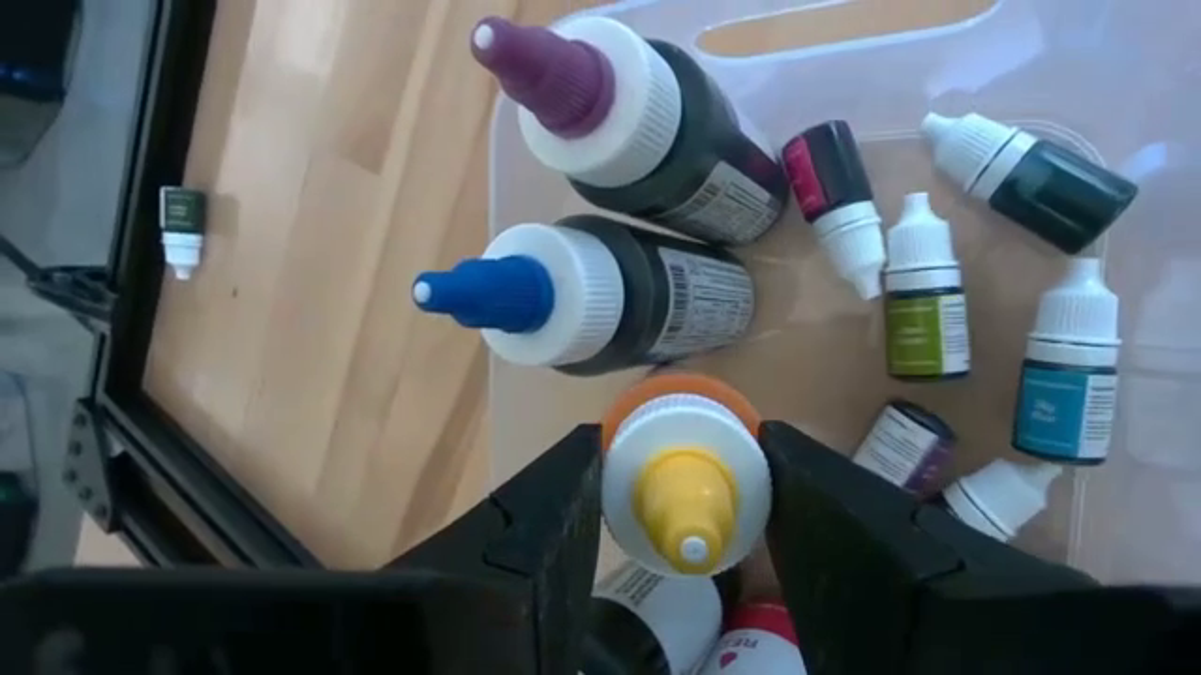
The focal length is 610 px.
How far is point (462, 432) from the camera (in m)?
0.26
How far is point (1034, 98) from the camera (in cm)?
15.8
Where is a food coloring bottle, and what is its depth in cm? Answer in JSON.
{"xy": [631, 122], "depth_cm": 10.4}
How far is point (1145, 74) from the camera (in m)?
0.15
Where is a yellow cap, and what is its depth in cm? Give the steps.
Pixel: (685, 490)
Edge pixels: (684, 449), (684, 572)
Apparent size = 572 - 449 = 123 px
Physical size ≈ 1.7 cm
Distance from the camera = focal length × physical size / apparent size = 610 × 1.7 / 123 = 8.4 cm
